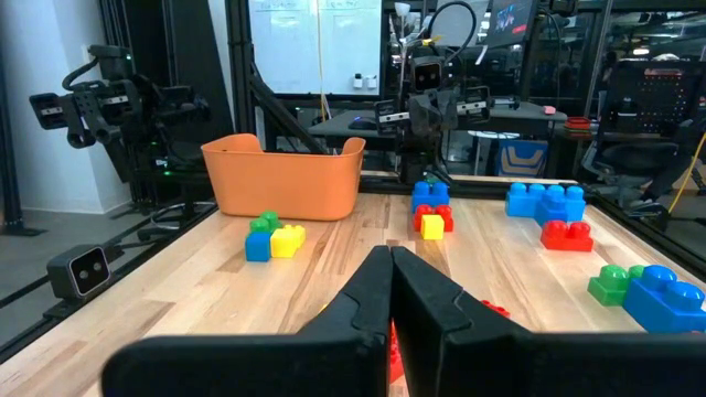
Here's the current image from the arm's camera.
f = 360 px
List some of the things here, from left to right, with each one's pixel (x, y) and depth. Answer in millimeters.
orange plastic bin: [245, 180]; 598 mm
blue toy block: [257, 245]; 477 mm
green toy block: [258, 224]; 517 mm
green toy block: [271, 217]; 539 mm
whiteboard: [284, 32]; 3116 mm
yellow toy block: [284, 243]; 489 mm
red toy block: [423, 210]; 589 mm
yellow toy block: [432, 227]; 560 mm
red toy block: [445, 212]; 583 mm
blue toy block: [520, 202]; 652 mm
blue toy block: [552, 206]; 602 mm
red toy block: [555, 234]; 533 mm
blue toy block: [575, 202]; 610 mm
green toy block: [610, 288]; 401 mm
blue toy block: [660, 302]; 349 mm

